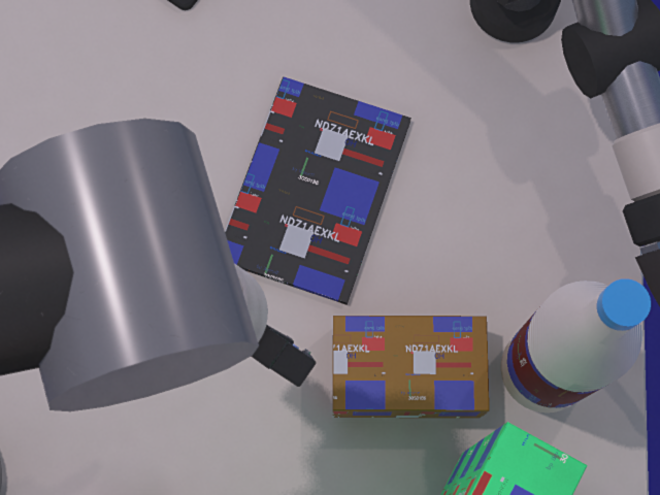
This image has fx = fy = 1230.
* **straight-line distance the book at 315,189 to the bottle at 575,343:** 33 centimeters.
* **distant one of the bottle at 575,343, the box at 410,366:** The box.
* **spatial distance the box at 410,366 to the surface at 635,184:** 23 centimeters.
